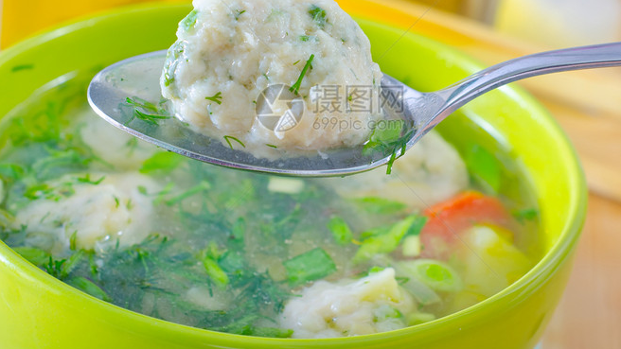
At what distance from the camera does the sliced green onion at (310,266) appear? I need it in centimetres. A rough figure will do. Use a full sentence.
From the viewpoint of this photo, the sliced green onion at (310,266) is 29 cm away.
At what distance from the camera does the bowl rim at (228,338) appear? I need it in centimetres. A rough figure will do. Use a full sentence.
From the viewpoint of this photo, the bowl rim at (228,338) is 24 cm away.
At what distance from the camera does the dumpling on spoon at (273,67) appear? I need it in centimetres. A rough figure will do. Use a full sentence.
From the viewpoint of this photo, the dumpling on spoon at (273,67) is 27 cm away.
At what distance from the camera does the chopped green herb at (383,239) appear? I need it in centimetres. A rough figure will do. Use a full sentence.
From the viewpoint of this photo, the chopped green herb at (383,239) is 30 cm away.
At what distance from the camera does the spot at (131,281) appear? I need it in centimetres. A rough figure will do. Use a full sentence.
From the viewpoint of this photo, the spot at (131,281) is 28 cm away.
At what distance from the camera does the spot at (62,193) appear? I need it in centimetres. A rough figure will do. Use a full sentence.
From the viewpoint of this photo, the spot at (62,193) is 30 cm away.
